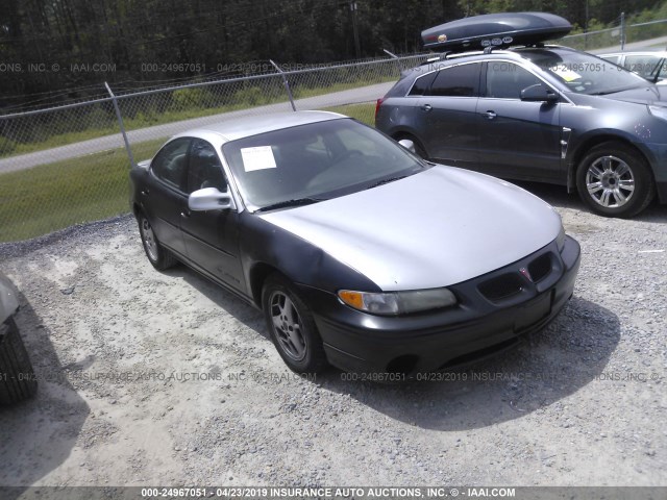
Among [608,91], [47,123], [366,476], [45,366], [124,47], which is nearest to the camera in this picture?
[366,476]

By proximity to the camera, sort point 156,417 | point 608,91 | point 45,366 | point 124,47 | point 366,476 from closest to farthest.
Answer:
1. point 366,476
2. point 156,417
3. point 45,366
4. point 608,91
5. point 124,47

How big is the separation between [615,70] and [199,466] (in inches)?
242

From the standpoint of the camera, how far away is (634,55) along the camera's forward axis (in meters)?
9.29

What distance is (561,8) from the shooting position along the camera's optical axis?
141ft

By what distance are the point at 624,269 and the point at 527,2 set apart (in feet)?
150

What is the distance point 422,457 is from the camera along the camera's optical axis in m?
3.02

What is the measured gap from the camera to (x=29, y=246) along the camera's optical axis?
7.48 metres

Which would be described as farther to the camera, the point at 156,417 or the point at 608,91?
the point at 608,91

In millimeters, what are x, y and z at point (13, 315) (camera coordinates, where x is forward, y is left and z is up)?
(3945, 2138, -435)

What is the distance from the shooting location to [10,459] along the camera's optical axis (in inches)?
139

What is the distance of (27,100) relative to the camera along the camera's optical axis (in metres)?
30.8

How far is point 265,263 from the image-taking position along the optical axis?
3.79 m

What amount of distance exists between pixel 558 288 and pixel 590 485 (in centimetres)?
117

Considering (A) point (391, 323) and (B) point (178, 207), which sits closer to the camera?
(A) point (391, 323)

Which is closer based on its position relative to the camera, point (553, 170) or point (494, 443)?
point (494, 443)

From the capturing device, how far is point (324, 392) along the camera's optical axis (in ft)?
12.1

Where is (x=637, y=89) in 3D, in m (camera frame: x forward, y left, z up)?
(6.21, -3.19, 1.69)

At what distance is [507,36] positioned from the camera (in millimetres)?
7055

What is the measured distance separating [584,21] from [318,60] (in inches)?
775

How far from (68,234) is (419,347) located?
6140 mm

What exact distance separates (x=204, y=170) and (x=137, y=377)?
5.42ft

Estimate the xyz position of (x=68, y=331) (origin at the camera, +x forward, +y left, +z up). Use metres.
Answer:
(5.14, 2.31, -0.71)
